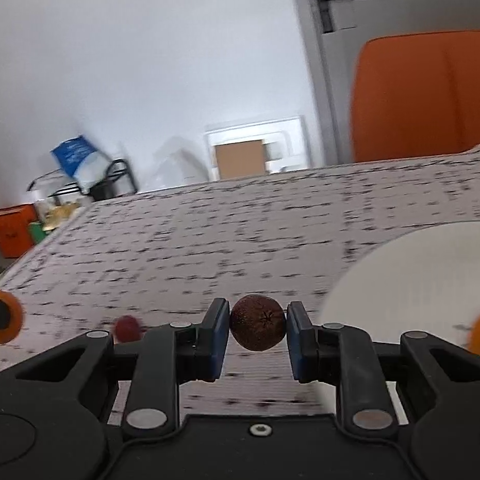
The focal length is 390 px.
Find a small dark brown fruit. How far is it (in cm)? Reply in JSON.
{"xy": [258, 321], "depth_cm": 12.6}
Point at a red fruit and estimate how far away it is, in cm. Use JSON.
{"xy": [126, 328], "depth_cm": 26.9}
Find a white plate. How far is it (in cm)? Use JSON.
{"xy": [429, 267], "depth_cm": 24.8}
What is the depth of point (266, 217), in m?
0.417
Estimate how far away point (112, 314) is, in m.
0.309
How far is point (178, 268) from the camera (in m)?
0.355
